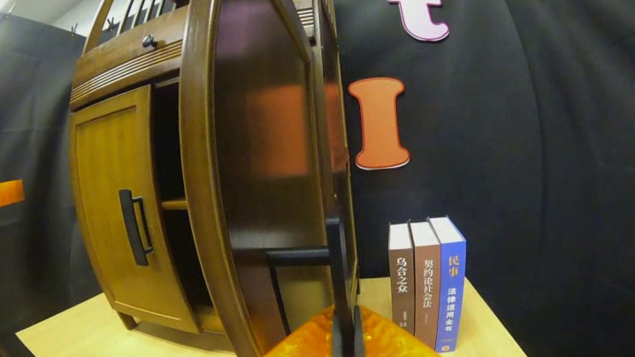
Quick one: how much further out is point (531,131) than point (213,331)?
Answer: around 27.9 centimeters
